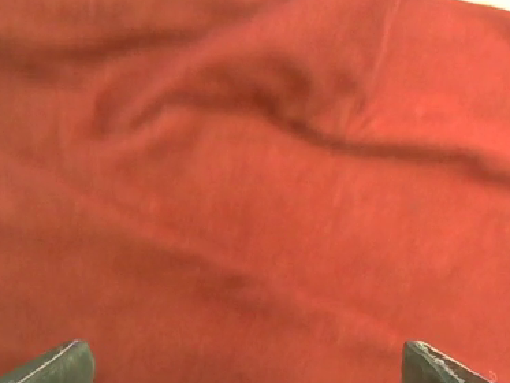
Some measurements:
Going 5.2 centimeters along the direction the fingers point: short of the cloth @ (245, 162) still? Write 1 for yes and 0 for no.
1
